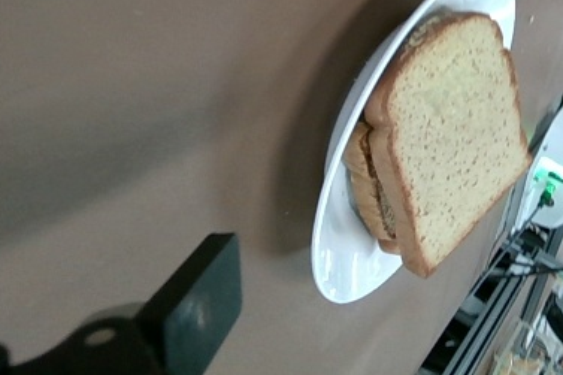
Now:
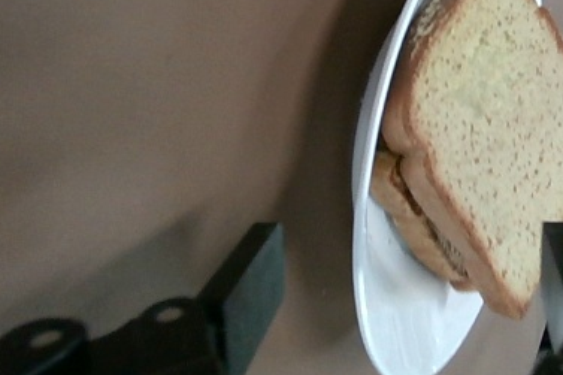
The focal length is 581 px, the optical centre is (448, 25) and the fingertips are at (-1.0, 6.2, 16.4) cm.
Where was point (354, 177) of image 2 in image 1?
[337, 131]
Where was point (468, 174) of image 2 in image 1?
[417, 155]
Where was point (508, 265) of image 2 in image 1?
[427, 233]
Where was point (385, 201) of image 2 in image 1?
[350, 159]
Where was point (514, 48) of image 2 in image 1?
[476, 73]
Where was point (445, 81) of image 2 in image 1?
[419, 82]
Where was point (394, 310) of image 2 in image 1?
[336, 245]
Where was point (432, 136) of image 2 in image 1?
[399, 119]
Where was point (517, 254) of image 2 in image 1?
[436, 228]
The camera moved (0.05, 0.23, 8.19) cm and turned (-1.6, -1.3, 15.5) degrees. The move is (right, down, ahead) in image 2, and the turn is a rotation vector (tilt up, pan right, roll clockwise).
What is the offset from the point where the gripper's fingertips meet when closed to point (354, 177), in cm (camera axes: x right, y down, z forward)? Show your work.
Match in image 1: (337, 131)
Lens distortion: small
Without the rotation = (337, 131) rotated by (1.6, 1.3, -15.5) degrees = (381, 138)
Parallax in y = 138 − 177 = -39 px
Pixels from centre = 138 − 25 = 113 px
Depth = (focal length × move down − pixels from centre × move ahead) / parallax = (581 × 0.23 − 113 × 8.19) / (-39) = (133.63 − 925.47) / (-39) = -791.84 / (-39) = 20.3 cm
Right of the camera = (x − centre x) × depth / focal length = (354 − 448) × 20.3 / 581 = -3.3 cm
Down from the camera = (y − centre y) × depth / focal length = (177 − 25) × 20.3 / 581 = 5.3 cm
From the fingertips = (right, down, depth) − fingertips = (-3.3, 5.3, 20.3) − (-1.0, 6.2, 16.4) = (-2.3, -0.9, 3.9) cm
If I closed now, would that point be between the fingertips? no
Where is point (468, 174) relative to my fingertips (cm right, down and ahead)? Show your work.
Match in image 1: (417, 155)
Lens distortion: small
Without the rotation = (417, 155) rotated by (1.6, 1.3, -15.5) degrees = (464, 140)
Parallax in y = 140 − 174 = -34 px
Pixels from centre = 140 − 25 = 115 px
Depth = (focal length × move down − pixels from centre × move ahead) / parallax = (581 × 0.23 − 115 × 8.19) / (-34) = (133.63 − 941.85) / (-34) = -808.22 / (-34) = 23.8 cm
Right of the camera = (x − centre x) × depth / focal length = (468 − 448) × 23.8 / 581 = 0.8 cm
Down from the camera = (y − centre y) × depth / focal length = (174 − 25) × 23.8 / 581 = 6.1 cm
From the fingertips = (right, down, depth) − fingertips = (0.8, 6.1, 23.8) − (-1.0, 6.2, 16.4) = (1.8, -0.1, 7.4) cm
If I closed now, would that point be between the fingertips? no
